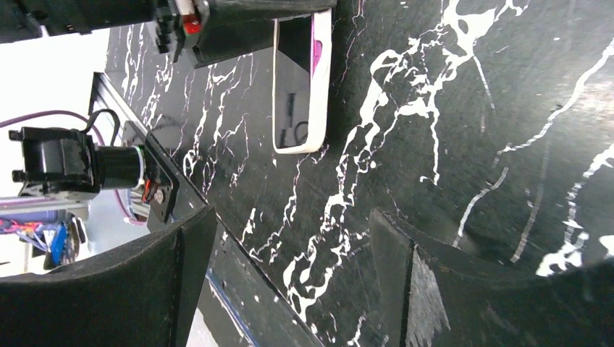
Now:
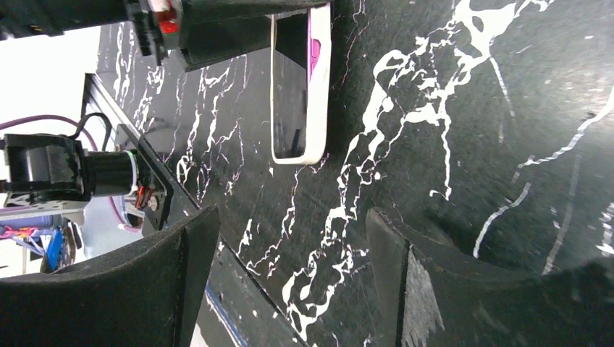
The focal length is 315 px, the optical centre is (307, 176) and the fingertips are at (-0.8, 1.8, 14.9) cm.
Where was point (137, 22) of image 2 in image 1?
[162, 24]
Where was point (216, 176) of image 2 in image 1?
[221, 168]
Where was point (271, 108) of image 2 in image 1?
[274, 103]
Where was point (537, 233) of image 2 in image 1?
[513, 212]
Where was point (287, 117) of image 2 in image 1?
[290, 111]
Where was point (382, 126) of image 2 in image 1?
[378, 119]
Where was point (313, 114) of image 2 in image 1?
[315, 108]
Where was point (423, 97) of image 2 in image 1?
[414, 92]
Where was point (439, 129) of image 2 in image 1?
[428, 120]
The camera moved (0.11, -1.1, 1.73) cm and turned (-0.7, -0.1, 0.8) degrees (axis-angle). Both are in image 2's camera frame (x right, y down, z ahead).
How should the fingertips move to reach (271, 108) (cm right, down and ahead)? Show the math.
In image 1: (274, 103)
Lens distortion: small
Without the rotation = (274, 103) rotated by (0.7, 0.1, -0.8) degrees = (273, 99)
Shift in y = 99 − 108 = -9 px, too small to triangulate
Depth by eye ≈ 23.7 cm
Right of the camera = (x − centre x) × depth ÷ focal length = (271 − 307) × 23.7 ÷ 315 = -2.7 cm
Down from the camera = (y − centre y) × depth ÷ focal length = (108 − 176) × 23.7 ÷ 315 = -5.1 cm
From the fingertips = (right, down, depth) − fingertips = (-2.7, -5.1, 23.7) − (-0.8, 1.8, 14.9) = (-1.9, -6.9, 8.8) cm
Would the fingertips close on that exact spot? no
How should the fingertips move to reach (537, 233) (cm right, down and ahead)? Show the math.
In image 1: (513, 212)
Lens distortion: small
Without the rotation = (513, 212) rotated by (0.7, 0.1, -0.8) degrees = (514, 205)
Shift in y = 205 − 233 = -28 px
Pixels from centre = 205 − 176 = 29 px
Depth = (focal length × move down − pixels from centre × move ahead) ÷ shift = (315 × (-1.1) − 29 × 1.73) ÷ (-28) = (-346.5 − 50.17) ÷ (-28) = -396.67 ÷ (-28) = 14.2 cm
Right of the camera = (x − centre x) × depth ÷ focal length = (537 − 307) × 14.2 ÷ 315 = 10.4 cm
Down from the camera = (y − centre y) × depth ÷ focal length = (233 − 176) × 14.2 ÷ 315 = 2.6 cm
From the fingertips = (right, down, depth) − fingertips = (10.4, 2.6, 14.2) − (-0.8, 1.8, 14.9) = (11.2, 0.8, -0.7) cm
Would the fingertips close on that exact spot? no
